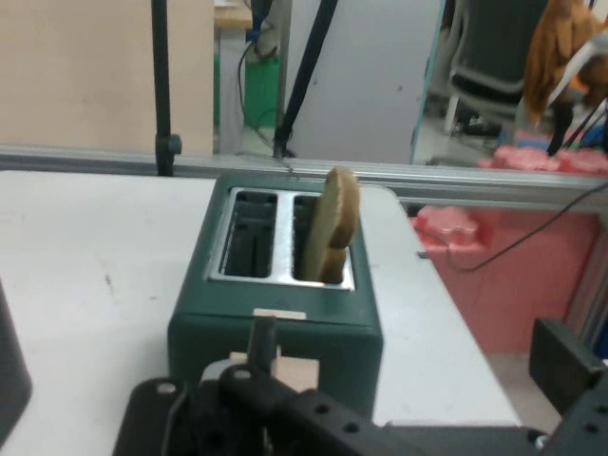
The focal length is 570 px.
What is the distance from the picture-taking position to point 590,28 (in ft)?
4.99

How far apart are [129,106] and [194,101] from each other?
0.11 m

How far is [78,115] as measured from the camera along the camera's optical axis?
100.6 cm

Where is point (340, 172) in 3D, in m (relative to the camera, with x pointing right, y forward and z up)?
(0.025, 0.399, 0.039)

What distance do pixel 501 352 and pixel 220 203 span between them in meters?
1.08

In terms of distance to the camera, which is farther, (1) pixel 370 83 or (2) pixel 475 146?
(2) pixel 475 146

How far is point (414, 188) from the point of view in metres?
1.05

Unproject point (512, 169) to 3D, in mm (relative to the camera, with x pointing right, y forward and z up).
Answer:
(424, 1178, 118)

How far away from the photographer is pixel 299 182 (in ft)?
1.62

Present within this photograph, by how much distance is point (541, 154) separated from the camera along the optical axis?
1238mm

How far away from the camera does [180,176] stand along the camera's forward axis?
3.110ft

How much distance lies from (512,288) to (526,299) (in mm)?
50

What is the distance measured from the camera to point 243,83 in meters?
1.11

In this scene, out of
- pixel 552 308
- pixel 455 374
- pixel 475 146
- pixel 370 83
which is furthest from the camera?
pixel 475 146

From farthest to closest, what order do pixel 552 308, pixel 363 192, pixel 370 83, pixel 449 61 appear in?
pixel 449 61 → pixel 552 308 → pixel 370 83 → pixel 363 192

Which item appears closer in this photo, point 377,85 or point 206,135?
point 206,135

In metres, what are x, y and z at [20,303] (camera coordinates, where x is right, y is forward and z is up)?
(-0.277, 0.567, -0.074)

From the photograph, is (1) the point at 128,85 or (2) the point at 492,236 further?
(2) the point at 492,236

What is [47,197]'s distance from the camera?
2.529 feet

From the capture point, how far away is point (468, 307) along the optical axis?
1273 mm

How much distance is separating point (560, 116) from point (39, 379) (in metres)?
1.53

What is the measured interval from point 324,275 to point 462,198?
75.7 centimetres

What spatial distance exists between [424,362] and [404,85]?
30.22 inches
